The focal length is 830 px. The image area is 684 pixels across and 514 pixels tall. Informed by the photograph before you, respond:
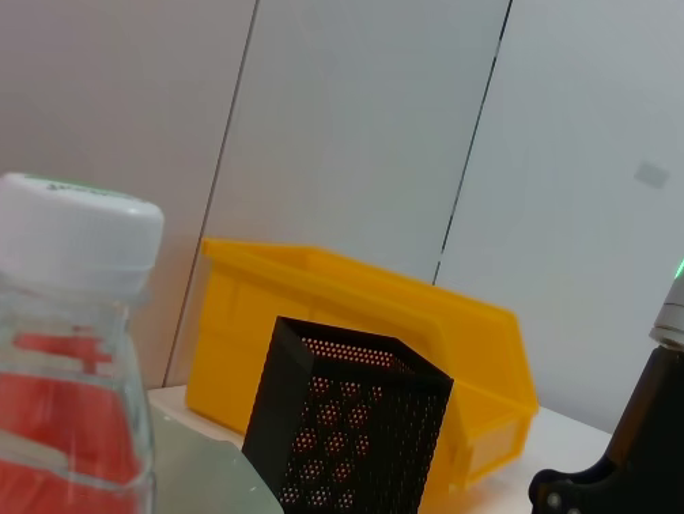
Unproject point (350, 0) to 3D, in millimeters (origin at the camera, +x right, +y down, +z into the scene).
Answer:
(7, -213, 685)

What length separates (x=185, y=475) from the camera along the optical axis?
38.4 cm

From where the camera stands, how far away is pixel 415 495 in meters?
0.396

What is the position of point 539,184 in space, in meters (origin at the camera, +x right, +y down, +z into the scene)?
(0.219, -0.081, 0.914)

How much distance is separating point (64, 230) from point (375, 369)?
24.1 cm

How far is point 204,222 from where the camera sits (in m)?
0.613

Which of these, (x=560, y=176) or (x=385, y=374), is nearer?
(x=385, y=374)

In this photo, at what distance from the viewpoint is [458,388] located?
0.599 metres

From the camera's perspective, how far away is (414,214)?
0.887m

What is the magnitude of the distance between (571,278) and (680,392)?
55.5 cm

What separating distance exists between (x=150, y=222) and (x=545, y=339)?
0.795m

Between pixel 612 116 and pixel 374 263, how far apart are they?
30.2 centimetres

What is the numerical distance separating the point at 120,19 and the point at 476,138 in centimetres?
53.3

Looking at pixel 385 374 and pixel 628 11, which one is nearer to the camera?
pixel 385 374

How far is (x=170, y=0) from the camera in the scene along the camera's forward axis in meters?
0.526

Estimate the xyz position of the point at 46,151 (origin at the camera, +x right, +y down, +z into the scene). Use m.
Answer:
(-0.169, -0.061, 0.483)

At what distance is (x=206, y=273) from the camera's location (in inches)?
24.86

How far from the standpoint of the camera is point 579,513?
35.4cm

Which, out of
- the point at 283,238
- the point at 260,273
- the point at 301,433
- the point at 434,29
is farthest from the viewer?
the point at 434,29

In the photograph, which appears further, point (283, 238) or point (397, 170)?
point (397, 170)

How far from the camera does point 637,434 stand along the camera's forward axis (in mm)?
356

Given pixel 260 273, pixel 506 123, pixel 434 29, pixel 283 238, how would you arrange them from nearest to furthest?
1. pixel 260 273
2. pixel 283 238
3. pixel 434 29
4. pixel 506 123

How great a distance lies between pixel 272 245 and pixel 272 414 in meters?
0.254
